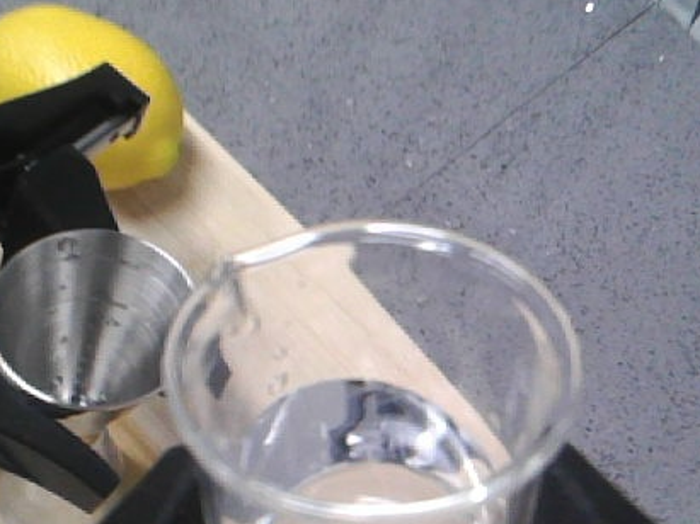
How far is pixel (450, 501) from pixel (220, 70)? Use inches.
The distance is about 14.1in.

Tell me if pixel (183, 368) is beyond 7in from the camera. Yes or no?
No

Estimate how far from the lens pixel (450, 501) is. Use inches.
I'd estimate 3.9in.

Pixel (395, 313) to pixel (273, 22), how far? Use inches.
About 14.1in, straight-line.

What's the length of the vector from pixel (549, 489) to pixel (183, 368)? Use inches.
Around 1.9in, point to point.

